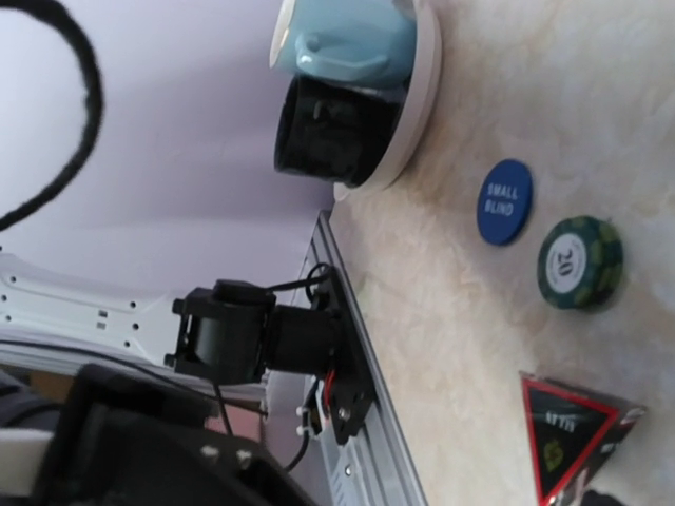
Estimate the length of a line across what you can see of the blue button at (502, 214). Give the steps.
Actual size ≈ 4.8 cm
Edge pixels: (496, 245), (513, 160)
Size in the image = √((513 − 496)² + (245 − 160)²) = 87 px
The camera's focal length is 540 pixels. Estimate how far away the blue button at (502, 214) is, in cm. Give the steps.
Distance from the camera = focal length × actual size ÷ size in the image = 540 × 4.8 ÷ 87 = 29.8 cm
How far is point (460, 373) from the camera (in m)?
0.305
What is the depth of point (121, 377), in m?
0.146
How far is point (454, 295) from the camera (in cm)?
33.0
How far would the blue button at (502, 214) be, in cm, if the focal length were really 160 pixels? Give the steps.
Distance from the camera = focal length × actual size ÷ size in the image = 160 × 4.8 ÷ 87 = 8.8 cm
